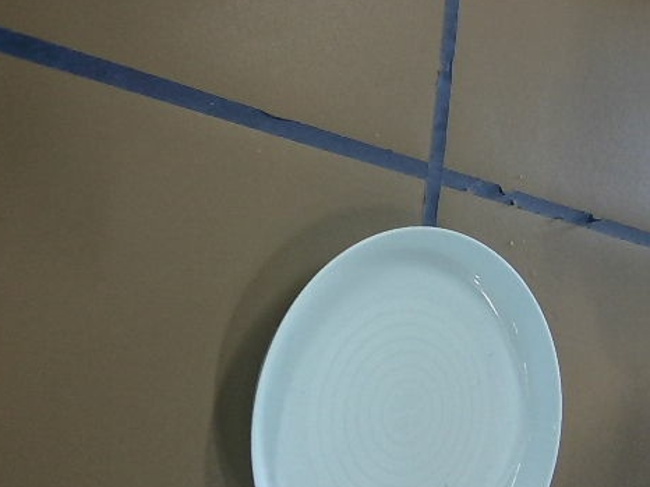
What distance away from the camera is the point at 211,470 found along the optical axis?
285mm

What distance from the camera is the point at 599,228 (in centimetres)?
41.8

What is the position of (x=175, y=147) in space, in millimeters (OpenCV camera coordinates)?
(-65, -42, 283)

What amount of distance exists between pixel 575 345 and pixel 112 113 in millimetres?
301

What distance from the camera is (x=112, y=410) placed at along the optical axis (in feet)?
0.872

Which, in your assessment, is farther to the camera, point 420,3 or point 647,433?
point 647,433

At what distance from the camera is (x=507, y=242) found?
1.239ft

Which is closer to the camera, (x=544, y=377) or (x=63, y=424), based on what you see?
(x=63, y=424)

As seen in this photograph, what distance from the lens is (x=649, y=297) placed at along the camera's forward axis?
441 millimetres

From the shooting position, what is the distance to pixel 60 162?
260 millimetres

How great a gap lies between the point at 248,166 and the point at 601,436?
28.6 centimetres

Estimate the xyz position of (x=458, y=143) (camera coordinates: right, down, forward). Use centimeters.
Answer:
(7.5, -5.6, 36.2)

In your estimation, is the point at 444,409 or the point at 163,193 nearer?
the point at 163,193

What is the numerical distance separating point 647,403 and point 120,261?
35.9cm

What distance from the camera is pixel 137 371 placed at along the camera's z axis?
27.1 cm

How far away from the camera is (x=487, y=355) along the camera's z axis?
1.187 ft

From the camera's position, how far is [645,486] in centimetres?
43.0

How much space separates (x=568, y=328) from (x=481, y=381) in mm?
79

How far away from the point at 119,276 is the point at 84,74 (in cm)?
8.4

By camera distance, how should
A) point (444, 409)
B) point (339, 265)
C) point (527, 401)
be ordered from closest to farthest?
point (339, 265) → point (444, 409) → point (527, 401)

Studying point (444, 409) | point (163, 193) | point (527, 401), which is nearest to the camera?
point (163, 193)

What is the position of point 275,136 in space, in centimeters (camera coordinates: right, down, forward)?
(-2.3, -5.1, 30.6)

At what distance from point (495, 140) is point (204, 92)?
6.94 inches
